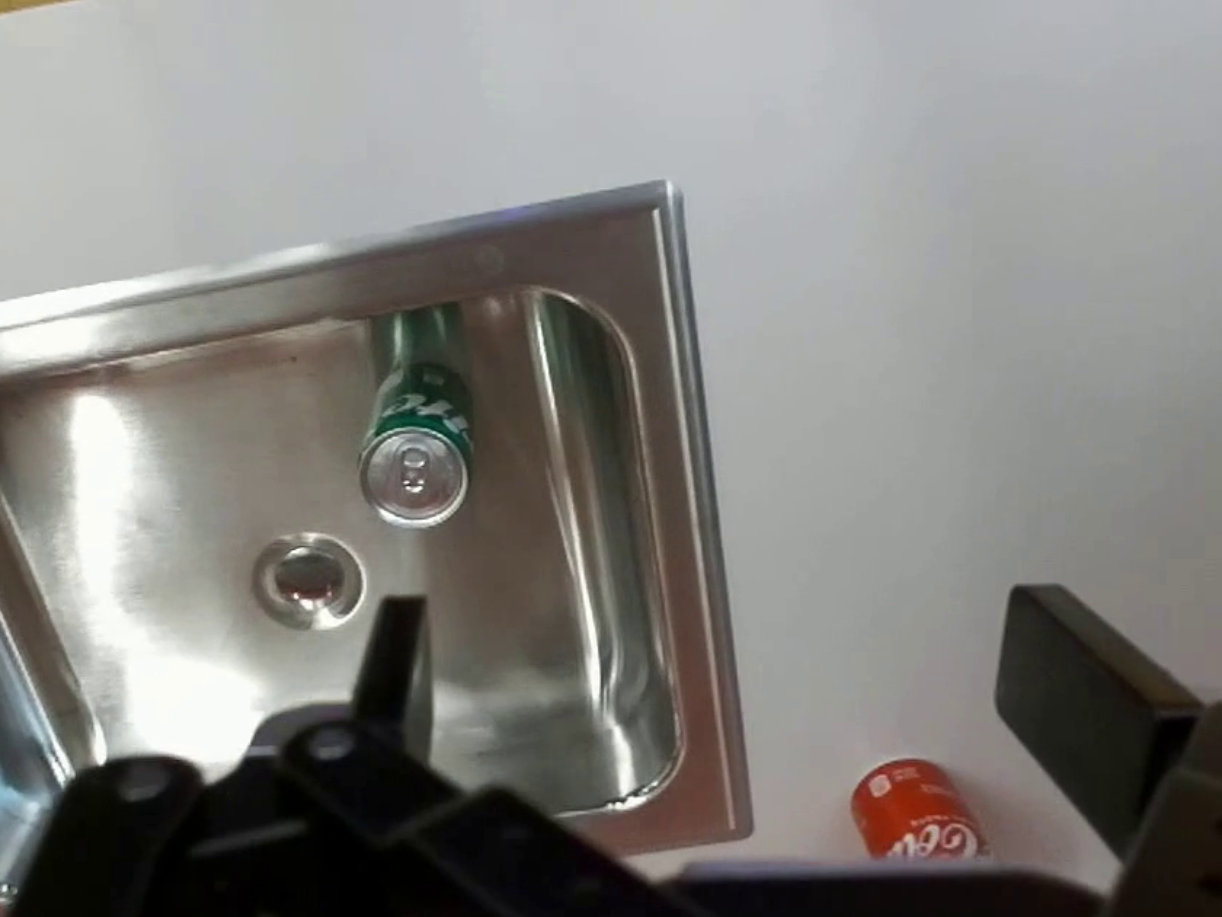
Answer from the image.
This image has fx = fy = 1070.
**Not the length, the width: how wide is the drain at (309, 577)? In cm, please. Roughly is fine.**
7 centimeters or so.

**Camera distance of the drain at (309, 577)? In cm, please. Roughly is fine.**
Maybe 64 centimeters.

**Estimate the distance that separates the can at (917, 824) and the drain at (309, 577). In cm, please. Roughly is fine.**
Around 37 centimeters, point to point.

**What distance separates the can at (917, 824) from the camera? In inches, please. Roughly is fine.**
23 inches, roughly.

